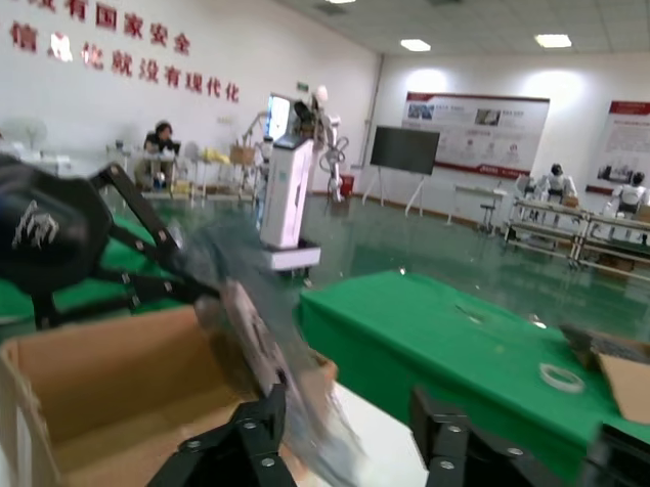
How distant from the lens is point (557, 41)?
608.5cm

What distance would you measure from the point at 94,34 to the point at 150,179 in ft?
6.298

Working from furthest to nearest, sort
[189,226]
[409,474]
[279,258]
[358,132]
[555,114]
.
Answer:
1. [358,132]
2. [555,114]
3. [189,226]
4. [279,258]
5. [409,474]

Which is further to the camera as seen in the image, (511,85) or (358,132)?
(358,132)

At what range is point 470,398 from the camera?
88.5 centimetres

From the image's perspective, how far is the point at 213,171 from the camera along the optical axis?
20.275 ft

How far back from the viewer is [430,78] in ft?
25.026

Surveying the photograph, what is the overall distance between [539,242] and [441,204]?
1.887 meters

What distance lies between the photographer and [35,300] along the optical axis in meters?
0.245

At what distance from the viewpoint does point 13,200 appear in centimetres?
22.5

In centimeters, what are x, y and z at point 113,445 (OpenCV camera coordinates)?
(-27.5, 26.2, 51.4)

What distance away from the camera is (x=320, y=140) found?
337.7 cm

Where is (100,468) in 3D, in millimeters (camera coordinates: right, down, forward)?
(-175, 175, 308)

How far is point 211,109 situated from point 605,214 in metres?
6.050

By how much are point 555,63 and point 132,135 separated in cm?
662.2

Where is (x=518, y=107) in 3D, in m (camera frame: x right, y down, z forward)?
(3.277, -2.300, 6.749)

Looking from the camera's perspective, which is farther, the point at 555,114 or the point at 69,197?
the point at 555,114

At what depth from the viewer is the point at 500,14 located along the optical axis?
18.757ft

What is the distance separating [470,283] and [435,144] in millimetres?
3633

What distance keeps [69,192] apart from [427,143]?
743.5 centimetres

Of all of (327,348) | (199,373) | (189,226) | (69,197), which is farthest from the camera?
(189,226)

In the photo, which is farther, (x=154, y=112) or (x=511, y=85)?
(x=511, y=85)

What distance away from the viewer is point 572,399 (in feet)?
2.868
